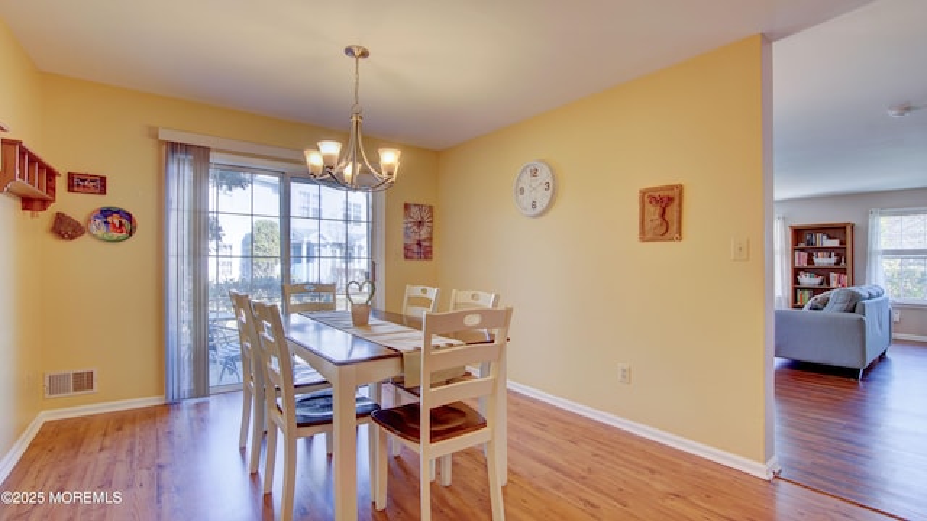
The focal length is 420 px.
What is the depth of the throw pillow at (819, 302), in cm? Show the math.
Opposite edges: (803, 307), (829, 297)
Physical size ~ 32.9 cm
Size in pixels = sqrt((829 - 803)**2 + (307 - 297)**2) = 28 px
Depth = focal length * physical size / size in pixels = 420 * 32.9 / 28 = 493.5 cm
